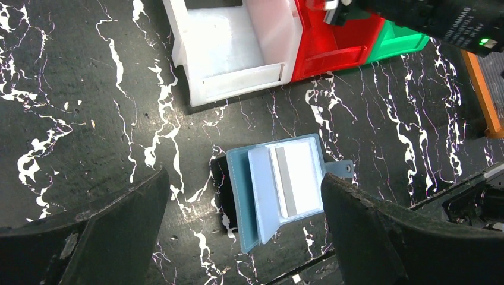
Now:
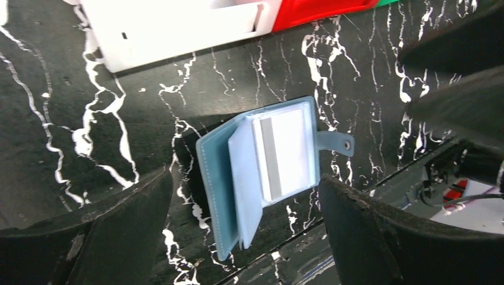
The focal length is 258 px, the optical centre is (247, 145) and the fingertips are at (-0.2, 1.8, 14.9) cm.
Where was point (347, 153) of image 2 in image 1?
[349, 175]
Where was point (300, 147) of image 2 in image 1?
[310, 173]
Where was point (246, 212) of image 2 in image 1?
[263, 218]
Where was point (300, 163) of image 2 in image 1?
[311, 187]
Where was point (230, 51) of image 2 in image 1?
[252, 100]
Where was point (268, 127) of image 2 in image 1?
[282, 154]
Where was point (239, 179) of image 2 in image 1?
[258, 187]
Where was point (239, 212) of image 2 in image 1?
[258, 217]
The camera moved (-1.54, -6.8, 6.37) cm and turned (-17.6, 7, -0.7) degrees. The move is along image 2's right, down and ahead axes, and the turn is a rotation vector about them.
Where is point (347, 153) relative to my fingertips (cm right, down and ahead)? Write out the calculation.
In image 1: (349, 175)
Lens distortion: small
With the camera's turn undone = (349, 175) rotated by (17.6, -7, 0.7) degrees = (315, 96)
Parallax in y = 96 - 153 = -57 px
Pixels from centre = 96 - 145 = -49 px
Depth = (focal length * move down - pixels from centre * move ahead) / parallax = (258 * (-6.8) - (-49) * 6.37) / (-57) = (-1754.4 - (-312.13)) / (-57) = -1442.27 / (-57) = 25.3 cm
Right of the camera = (x - centre x) * depth / focal length = (347 - 247) * 25.3 / 258 = 9.8 cm
Down from the camera = (y - centre y) * depth / focal length = (153 - 145) * 25.3 / 258 = 0.8 cm
From the fingertips = (right, down, depth) - fingertips = (9.8, 0.8, 25.3) - (-0.2, 1.8, 14.9) = (10.0, -1.0, 10.4) cm
Between the fingers? no
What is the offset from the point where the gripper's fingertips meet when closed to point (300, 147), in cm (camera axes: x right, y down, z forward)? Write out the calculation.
In image 1: (310, 173)
Lens distortion: small
With the camera's turn undone = (310, 173) rotated by (17.6, -7, 0.7) degrees = (278, 94)
Parallax in y = 94 - 147 = -53 px
Pixels from centre = 94 - 145 = -51 px
Depth = (focal length * move down - pixels from centre * move ahead) / parallax = (258 * (-6.8) - (-51) * 6.37) / (-53) = (-1754.4 - (-324.87)) / (-53) = -1429.53 / (-53) = 27.0 cm
Right of the camera = (x - centre x) * depth / focal length = (300 - 247) * 27.0 / 258 = 5.5 cm
Down from the camera = (y - centre y) * depth / focal length = (147 - 145) * 27.0 / 258 = 0.2 cm
From the fingertips = (right, down, depth) - fingertips = (5.5, 0.2, 27.0) - (-0.2, 1.8, 14.9) = (5.7, -1.6, 12.1) cm
Between the fingers? no
